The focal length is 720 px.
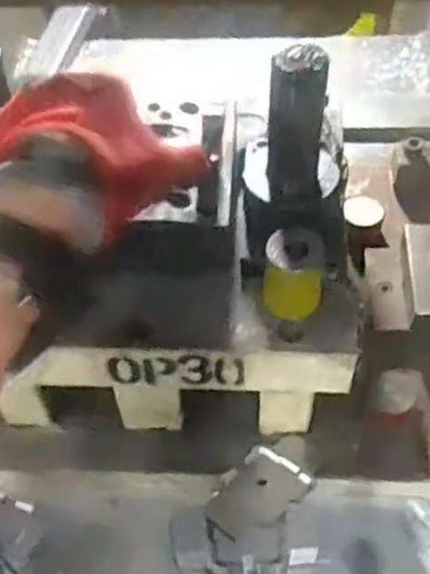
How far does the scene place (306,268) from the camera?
482 mm

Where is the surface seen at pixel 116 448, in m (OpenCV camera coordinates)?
(-0.081, 0.133, 0.574)

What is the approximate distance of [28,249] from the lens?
0.368m

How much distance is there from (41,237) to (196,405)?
0.252m

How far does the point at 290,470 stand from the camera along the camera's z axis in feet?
1.759

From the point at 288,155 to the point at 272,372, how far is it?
149mm

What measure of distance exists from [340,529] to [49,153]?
35.8cm

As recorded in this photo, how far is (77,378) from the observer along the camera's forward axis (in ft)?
1.689

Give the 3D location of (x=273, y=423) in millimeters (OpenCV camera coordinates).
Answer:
(47, 111, 572)

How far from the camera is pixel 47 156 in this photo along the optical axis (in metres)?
0.370

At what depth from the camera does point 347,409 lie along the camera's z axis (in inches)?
22.06

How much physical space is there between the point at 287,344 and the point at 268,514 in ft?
0.431

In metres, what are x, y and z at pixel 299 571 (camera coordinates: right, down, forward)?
(0.064, 0.215, 0.518)

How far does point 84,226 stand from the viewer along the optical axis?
0.373 meters

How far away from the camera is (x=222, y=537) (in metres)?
0.504

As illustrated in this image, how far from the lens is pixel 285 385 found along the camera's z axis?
51.1cm
